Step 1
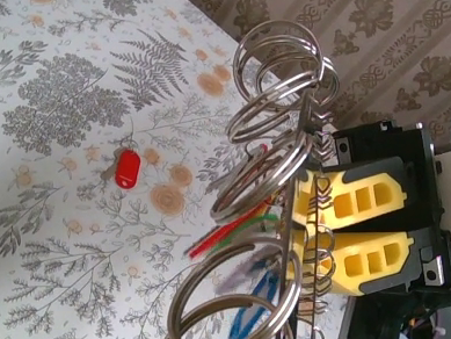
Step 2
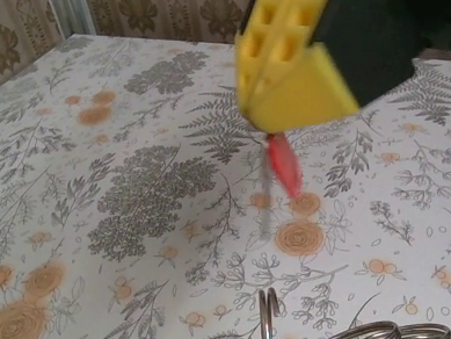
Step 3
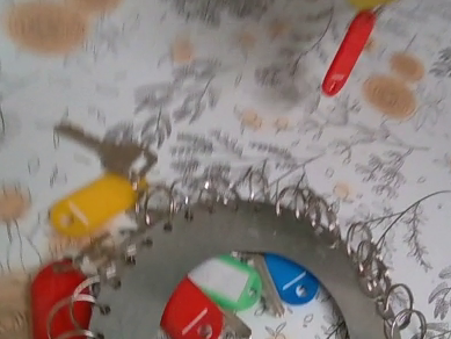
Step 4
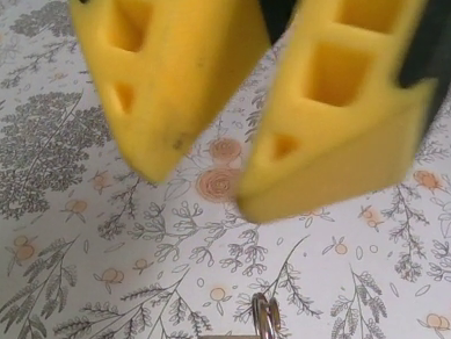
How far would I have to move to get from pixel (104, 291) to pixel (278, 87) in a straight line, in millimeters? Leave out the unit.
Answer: 233
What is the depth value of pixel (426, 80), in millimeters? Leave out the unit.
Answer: 69
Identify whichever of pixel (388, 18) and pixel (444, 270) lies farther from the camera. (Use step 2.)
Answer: pixel (444, 270)
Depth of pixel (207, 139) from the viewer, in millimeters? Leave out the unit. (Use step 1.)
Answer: 586
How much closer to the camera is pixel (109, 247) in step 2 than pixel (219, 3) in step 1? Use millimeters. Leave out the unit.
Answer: 408
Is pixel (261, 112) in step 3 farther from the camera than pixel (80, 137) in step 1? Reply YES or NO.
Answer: NO
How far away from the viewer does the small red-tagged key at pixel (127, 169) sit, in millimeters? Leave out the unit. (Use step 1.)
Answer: 488
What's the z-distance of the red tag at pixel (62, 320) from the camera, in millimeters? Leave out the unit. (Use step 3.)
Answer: 179
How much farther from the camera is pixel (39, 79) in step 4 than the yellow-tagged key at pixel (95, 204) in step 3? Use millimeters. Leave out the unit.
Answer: 239
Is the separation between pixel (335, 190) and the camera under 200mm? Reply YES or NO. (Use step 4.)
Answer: YES
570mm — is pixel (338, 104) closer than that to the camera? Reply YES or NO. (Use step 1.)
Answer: NO
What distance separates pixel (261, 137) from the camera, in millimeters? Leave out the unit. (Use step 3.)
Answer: 264
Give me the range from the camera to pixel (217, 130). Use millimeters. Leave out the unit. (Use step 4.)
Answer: 396
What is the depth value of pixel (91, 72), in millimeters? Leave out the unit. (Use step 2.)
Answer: 642
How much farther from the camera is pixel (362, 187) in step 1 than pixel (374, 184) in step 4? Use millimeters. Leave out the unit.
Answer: 122
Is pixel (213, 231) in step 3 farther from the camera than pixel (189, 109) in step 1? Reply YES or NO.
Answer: NO
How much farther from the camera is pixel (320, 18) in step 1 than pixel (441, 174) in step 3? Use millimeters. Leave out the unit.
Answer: 451
